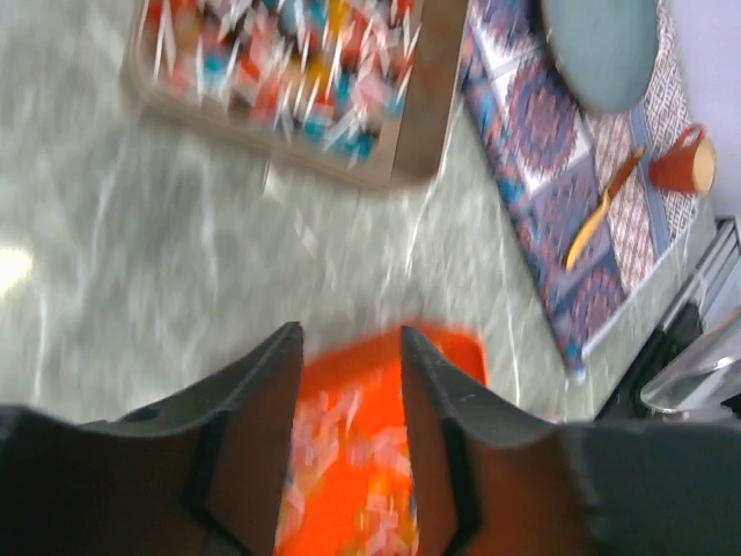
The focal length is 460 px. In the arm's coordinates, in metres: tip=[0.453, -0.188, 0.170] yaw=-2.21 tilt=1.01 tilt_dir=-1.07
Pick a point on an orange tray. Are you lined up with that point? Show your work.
Orange tray: at (349, 500)
Spot straight below the gripper: (222, 306)
Offset right in the picture ≈ 0.096 m
Offset up in the picture ≈ -0.148 m
Picture right, in the arm's axes = (cos(yaw), sin(yaw)) = (cos(-2.21), sin(-2.21)) = (-0.597, -0.803)
Picture up, in the arm's axes = (-sin(yaw), cos(yaw)) = (0.803, -0.597)
Move = offset right · picture right + offset up · picture up = 0.096 · (-0.597, -0.803) + (-0.148) · (0.803, -0.597) = (-0.176, 0.011) m
Goal = tip + move = (0.453, -0.188) + (-0.176, 0.011) = (0.277, -0.177) m
Length of the move = √((-0.176)² + 0.011²) = 0.176 m
Lined up (within 0.02 m)? 0.176 ≥ 0.02, so no
